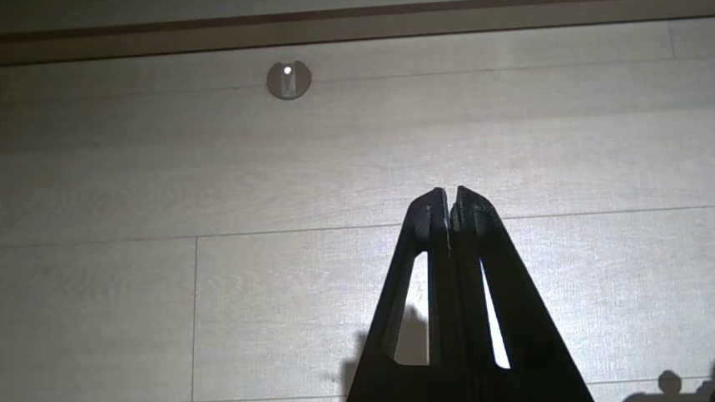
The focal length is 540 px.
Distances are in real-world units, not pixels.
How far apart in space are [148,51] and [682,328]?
2.496 feet

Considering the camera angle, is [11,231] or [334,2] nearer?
[334,2]

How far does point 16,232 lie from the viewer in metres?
0.73

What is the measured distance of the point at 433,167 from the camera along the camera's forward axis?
0.68 metres

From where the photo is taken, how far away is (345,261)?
0.66 metres

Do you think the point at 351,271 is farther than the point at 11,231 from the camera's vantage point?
No

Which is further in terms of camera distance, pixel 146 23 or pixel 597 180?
pixel 146 23

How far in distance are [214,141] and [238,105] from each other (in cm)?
5.8

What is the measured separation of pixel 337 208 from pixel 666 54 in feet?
1.54

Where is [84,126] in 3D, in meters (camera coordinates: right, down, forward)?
(-0.363, -0.099, 0.755)

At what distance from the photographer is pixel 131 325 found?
0.67m

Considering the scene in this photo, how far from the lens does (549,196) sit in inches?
25.64

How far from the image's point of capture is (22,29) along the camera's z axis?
0.72 meters

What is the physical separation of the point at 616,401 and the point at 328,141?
46.5 cm

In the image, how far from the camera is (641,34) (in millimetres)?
690

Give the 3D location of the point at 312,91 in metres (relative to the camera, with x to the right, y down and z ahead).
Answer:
(-0.058, -0.144, 0.727)

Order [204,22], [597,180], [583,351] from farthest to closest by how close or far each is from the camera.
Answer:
[204,22] > [597,180] > [583,351]

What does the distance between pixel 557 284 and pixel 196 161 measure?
48.0cm

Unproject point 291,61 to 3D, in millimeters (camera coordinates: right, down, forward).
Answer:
(-87, -186, 743)

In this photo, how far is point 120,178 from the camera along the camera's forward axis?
0.73 m

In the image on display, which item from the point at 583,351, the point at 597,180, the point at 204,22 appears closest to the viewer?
the point at 583,351

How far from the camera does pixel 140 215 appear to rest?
71.1 centimetres

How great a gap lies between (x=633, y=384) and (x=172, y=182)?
2.012 feet
